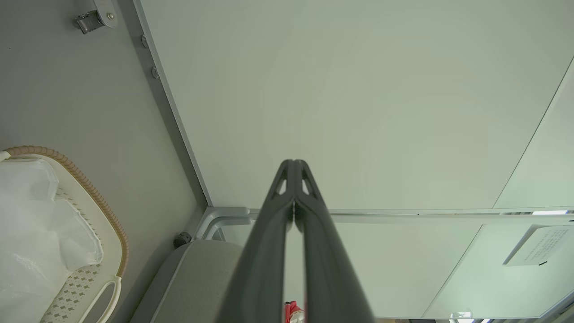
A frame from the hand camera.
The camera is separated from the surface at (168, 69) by 63.5 centimetres.
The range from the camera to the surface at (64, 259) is 38.6 centimetres.
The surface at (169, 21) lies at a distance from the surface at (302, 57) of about 36.4 centimetres.
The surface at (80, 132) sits 47.2 centimetres from the camera.
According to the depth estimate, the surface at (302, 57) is 58.8 centimetres from the camera.
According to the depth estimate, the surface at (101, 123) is 52.5 centimetres from the camera.
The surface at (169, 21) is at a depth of 56.3 centimetres.
